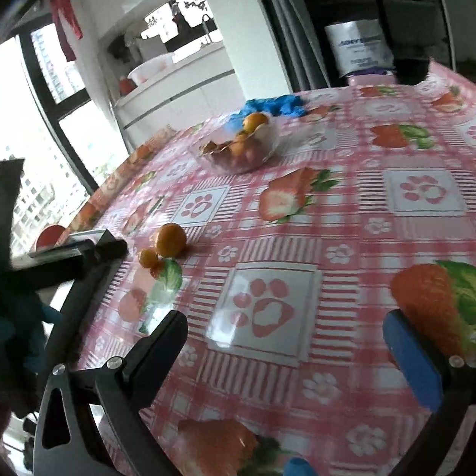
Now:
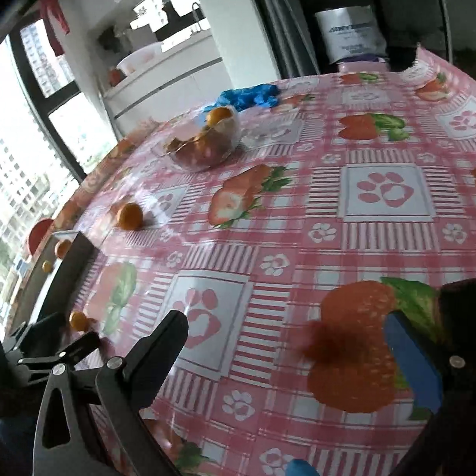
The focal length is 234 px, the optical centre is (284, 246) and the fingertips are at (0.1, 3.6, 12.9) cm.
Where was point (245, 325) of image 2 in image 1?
[320, 309]
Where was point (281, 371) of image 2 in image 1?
[361, 347]
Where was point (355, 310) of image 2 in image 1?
[419, 288]
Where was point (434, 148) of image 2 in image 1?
[458, 155]
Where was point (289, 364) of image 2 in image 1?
[369, 341]
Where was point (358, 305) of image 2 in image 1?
[421, 284]
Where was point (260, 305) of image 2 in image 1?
[331, 290]
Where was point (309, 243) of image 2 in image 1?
[369, 234]
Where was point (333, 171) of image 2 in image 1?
[375, 174]
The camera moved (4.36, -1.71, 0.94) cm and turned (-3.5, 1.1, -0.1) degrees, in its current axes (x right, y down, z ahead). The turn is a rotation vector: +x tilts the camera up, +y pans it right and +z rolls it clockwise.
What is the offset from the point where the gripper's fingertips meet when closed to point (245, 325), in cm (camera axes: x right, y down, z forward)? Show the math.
In image 1: (320, 309)
Lens distortion: small
With the camera's turn undone = (320, 309) rotated by (3.5, -1.1, 0.1) degrees = (315, 294)
Parallax in x = 315 − 245 = 70 px
Pixels from centre = 315 − 284 = 31 px
Depth = (focal length × move right − pixels from centre × move ahead) / parallax = (234 × 4.36 − 31 × 0.94) / 70 = (1020.24 − 29.14) / 70 = 991.1 / 70 = 14.2 cm
Right of the camera ≈ -2.5 cm
Down from the camera ≈ 5.0 cm
Offset = (right, down, depth) − fingertips = (-2.5, 5.0, 14.2) − (0.1, 3.6, 12.9) = (-2.6, 1.4, 1.3) cm
Between the fingers? maybe
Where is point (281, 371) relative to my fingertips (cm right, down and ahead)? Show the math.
In image 1: (361, 347)
Lens distortion: too large to triangulate
Depth by eye ≈ 11.3 cm
Right of the camera ≈ -0.2 cm
Down from the camera ≈ 6.7 cm
Offset = (right, down, depth) − fingertips = (-0.2, 6.7, 11.3) − (0.1, 3.6, 12.9) = (-0.3, 3.1, -1.6) cm
Between the fingers? no
